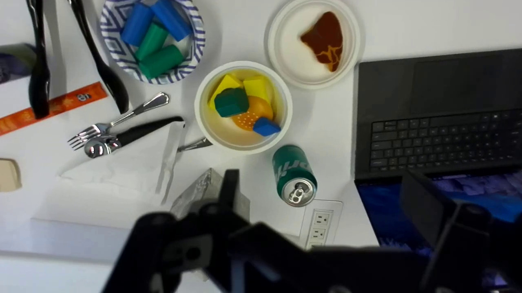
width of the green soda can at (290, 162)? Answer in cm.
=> 6.3
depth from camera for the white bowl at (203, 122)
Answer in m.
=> 0.486
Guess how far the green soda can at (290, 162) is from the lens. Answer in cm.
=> 51.0
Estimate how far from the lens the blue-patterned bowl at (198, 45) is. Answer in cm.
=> 45.3
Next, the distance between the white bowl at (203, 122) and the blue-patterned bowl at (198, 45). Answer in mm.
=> 119
